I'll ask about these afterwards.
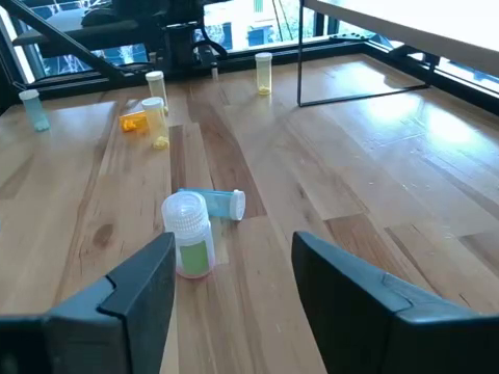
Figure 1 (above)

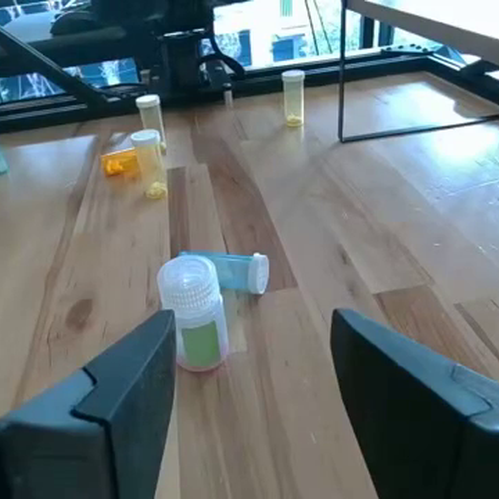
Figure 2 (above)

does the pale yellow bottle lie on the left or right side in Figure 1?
Left.

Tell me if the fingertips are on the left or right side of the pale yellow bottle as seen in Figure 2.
Right.

